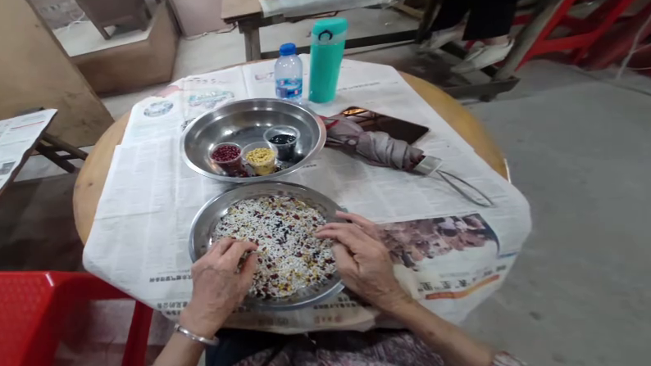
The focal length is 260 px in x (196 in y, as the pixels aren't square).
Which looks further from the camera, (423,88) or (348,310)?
(423,88)

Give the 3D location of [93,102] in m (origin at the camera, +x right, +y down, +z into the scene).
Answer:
(-1.173, -0.568, 1.030)

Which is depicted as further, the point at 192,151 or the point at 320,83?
the point at 320,83

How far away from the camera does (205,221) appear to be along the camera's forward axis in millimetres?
412

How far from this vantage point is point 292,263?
412 mm

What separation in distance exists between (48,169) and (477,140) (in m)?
1.928

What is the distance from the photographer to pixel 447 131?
0.611 meters

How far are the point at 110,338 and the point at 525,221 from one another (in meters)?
1.121

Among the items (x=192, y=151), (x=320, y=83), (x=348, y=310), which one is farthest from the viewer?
(x=320, y=83)

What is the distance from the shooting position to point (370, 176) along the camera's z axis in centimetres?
53.5

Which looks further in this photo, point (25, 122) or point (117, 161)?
point (25, 122)

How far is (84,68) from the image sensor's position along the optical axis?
60.61 inches

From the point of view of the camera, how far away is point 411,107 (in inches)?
25.66

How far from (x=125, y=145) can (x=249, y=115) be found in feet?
1.122

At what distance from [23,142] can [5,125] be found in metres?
0.259

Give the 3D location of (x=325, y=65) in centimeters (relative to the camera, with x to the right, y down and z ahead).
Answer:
(0.3, -31.5, 55.4)

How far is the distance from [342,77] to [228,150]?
0.440 m

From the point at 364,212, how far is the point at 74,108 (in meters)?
1.584

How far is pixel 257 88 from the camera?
68.6 cm

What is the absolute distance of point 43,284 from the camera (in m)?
0.382

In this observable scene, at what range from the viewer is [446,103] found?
667 millimetres

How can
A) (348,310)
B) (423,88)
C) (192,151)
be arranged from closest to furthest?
(348,310)
(192,151)
(423,88)

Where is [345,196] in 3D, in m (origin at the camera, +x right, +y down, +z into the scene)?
(0.030, 0.030, 0.508)
